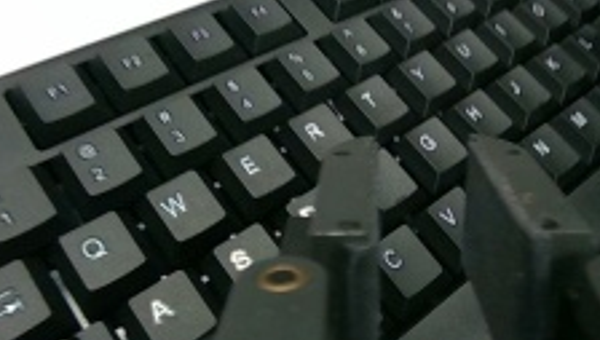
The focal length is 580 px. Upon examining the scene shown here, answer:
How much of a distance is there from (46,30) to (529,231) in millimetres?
158

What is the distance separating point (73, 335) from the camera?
118 mm

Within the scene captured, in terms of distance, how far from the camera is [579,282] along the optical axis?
6.8 centimetres

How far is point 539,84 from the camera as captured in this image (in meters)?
0.166

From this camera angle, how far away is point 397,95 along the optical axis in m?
0.162

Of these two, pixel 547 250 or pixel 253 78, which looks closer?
pixel 547 250

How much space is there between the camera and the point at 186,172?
0.136m

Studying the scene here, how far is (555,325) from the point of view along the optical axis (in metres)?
0.073

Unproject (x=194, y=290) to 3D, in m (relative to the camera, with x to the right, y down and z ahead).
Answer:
(-0.021, 0.024, 0.123)

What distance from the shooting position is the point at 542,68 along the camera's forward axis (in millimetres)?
170

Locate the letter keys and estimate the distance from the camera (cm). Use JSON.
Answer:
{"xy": [373, 103], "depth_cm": 15.3}

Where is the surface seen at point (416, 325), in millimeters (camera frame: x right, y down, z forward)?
(26, 34, 126)

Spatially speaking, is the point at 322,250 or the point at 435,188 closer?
the point at 322,250

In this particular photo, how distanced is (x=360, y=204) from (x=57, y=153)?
8.3cm

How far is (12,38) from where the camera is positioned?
0.178 m

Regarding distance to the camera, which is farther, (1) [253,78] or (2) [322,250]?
(1) [253,78]

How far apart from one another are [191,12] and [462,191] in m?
0.089
